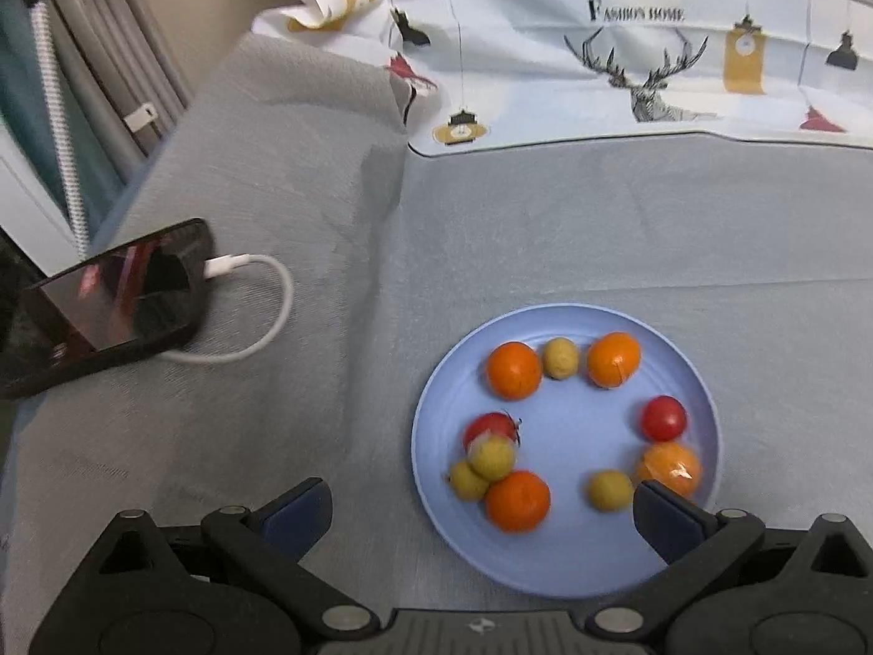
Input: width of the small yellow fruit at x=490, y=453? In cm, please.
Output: 2.8 centimeters
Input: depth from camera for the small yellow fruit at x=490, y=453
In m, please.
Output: 0.258 meters
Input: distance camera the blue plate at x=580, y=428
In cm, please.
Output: 29.9 centimeters
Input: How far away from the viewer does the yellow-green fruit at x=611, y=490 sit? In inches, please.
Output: 10.3 inches
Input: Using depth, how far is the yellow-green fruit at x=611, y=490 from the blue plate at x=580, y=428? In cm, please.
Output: 5.1 centimeters
